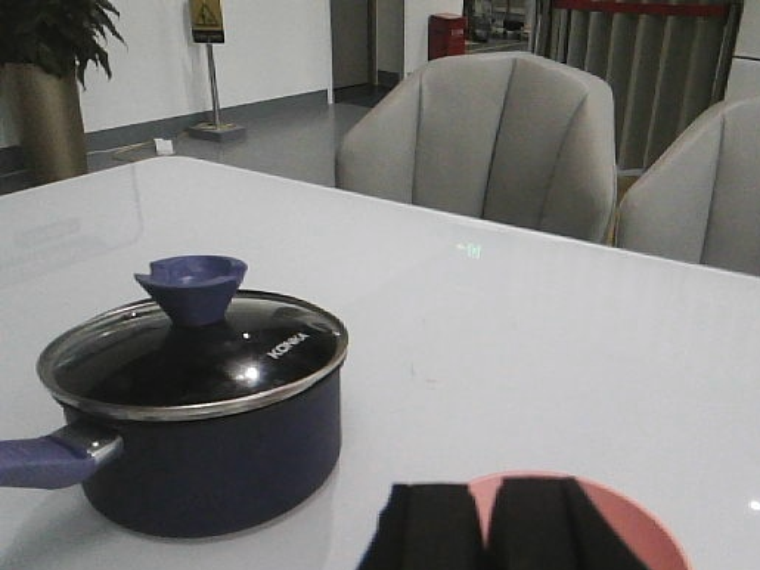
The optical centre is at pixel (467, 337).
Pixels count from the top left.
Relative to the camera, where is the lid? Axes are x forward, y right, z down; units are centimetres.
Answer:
40.1, -14.8, 1.3
